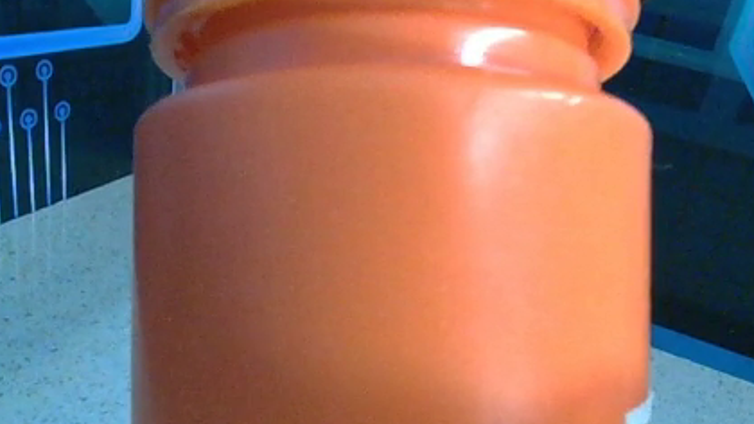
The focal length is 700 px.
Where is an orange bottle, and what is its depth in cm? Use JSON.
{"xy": [394, 178], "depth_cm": 4.8}
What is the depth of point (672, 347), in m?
0.628
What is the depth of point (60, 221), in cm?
61.5
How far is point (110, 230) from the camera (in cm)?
61.8
